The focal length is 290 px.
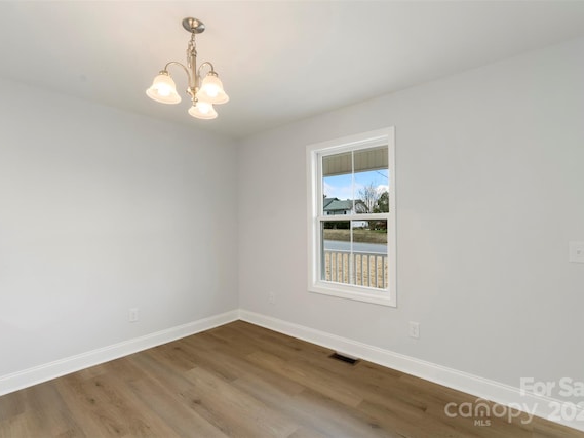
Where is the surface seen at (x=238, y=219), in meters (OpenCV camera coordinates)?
(-0.74, 0.00, 4.08)

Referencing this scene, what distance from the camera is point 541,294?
1955 millimetres

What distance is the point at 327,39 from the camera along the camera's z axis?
6.19 ft

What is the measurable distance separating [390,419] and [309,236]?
1.82 meters

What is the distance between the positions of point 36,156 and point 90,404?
80.3 inches

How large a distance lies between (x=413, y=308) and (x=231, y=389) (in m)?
1.64

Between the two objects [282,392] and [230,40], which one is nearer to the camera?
[230,40]

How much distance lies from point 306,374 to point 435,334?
1137mm

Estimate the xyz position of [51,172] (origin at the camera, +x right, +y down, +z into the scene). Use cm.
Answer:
(-209, -40, 260)

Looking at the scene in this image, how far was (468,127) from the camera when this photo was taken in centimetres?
225

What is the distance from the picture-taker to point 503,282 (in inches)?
82.5

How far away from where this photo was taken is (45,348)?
2.54m

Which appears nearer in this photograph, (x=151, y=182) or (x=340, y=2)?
(x=340, y=2)

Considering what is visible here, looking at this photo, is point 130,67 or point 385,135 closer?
point 130,67

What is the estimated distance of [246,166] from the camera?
3.97m

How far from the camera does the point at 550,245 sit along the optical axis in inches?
75.8

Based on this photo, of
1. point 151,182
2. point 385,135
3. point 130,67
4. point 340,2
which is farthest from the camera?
point 151,182

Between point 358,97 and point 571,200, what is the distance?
179cm

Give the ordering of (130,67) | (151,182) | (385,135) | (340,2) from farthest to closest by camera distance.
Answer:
(151,182) → (385,135) → (130,67) → (340,2)

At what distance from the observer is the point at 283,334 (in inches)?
135

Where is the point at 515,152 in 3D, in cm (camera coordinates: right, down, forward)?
(159, -47, 205)

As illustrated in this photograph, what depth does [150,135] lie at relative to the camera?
10.6 ft

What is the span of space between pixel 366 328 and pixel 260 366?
106cm
